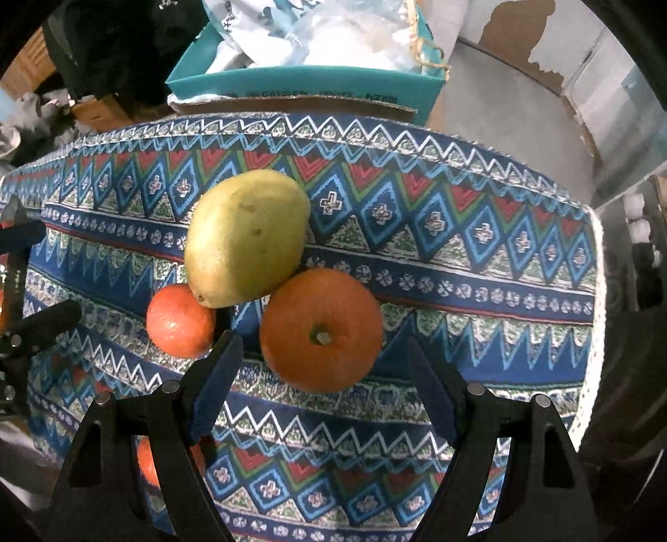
Query: Estimate how far the point at 139,154 lies from the point at 168,307 in the physical scene.
Result: Roughly 14.9 cm
Query: Depth to the point at 437,456, please.
Result: Roughly 13.1 cm
Query: Estimate how far from the lens the point at 168,307 is.
Result: Roughly 12.3 cm
Query: What distance is the point at 286,109 from the camera at?
Result: Roughly 27.6 cm
